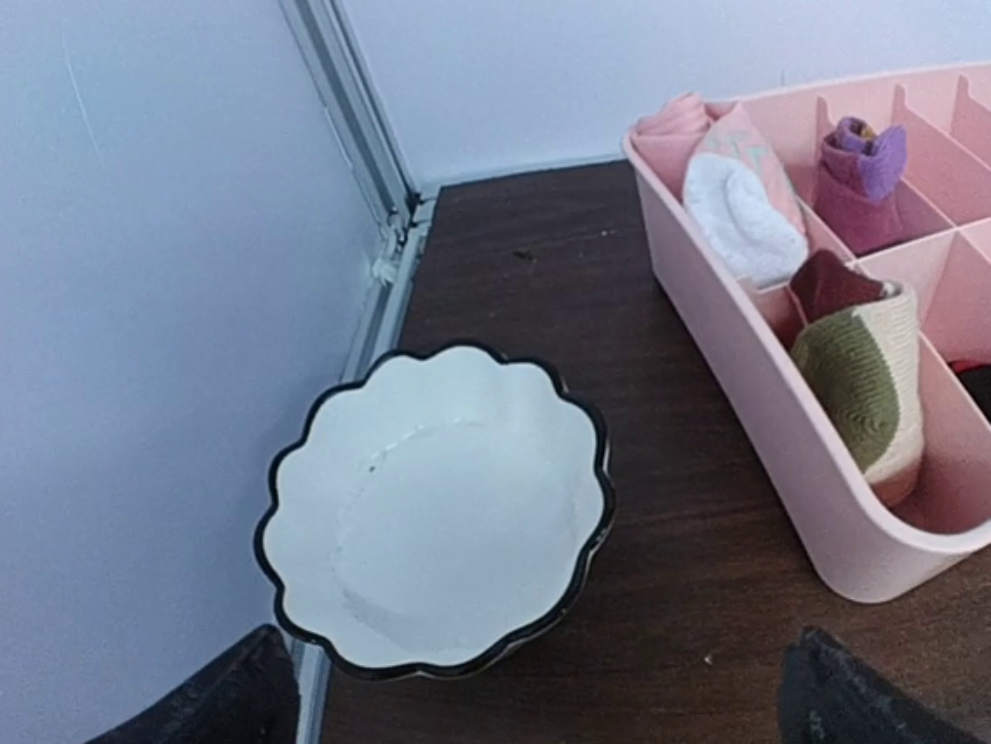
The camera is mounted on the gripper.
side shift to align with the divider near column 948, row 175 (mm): 226 to the right
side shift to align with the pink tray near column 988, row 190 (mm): 231 to the right
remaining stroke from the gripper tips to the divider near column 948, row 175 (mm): 216
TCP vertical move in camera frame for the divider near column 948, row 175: up
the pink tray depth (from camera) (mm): 230
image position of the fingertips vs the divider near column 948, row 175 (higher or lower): lower
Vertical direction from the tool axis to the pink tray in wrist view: up
